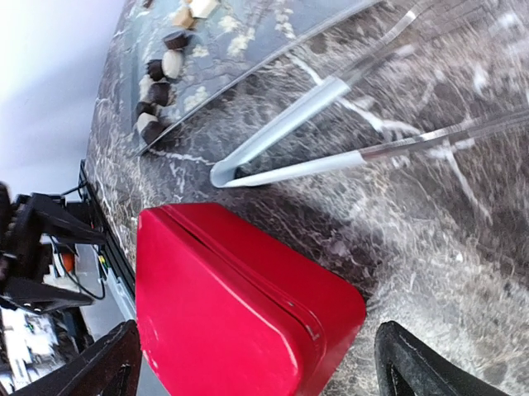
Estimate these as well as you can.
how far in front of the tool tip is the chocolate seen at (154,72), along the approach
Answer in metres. 0.28
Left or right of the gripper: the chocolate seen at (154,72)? left
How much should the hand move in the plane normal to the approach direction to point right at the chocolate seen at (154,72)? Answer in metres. 0.13 left; 0.09 up
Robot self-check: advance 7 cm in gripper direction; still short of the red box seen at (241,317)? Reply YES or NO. NO.
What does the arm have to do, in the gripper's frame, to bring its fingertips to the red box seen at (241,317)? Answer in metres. 0.01 left; 0.03 down; 0.04 forward
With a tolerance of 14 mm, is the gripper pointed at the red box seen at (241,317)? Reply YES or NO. NO.
